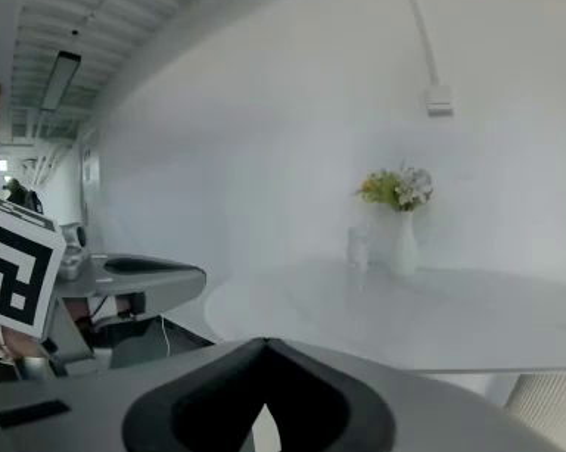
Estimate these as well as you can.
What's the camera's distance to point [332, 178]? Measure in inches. The depth is 34.6 in.
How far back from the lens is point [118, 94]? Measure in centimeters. That's 184.0 cm.
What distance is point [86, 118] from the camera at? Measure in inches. Somewhere near 96.1 in.
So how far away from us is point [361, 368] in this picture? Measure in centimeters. 7.7 cm, roughly.
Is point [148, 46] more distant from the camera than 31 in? Yes
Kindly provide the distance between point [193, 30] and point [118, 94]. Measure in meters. About 1.284 m, straight-line.
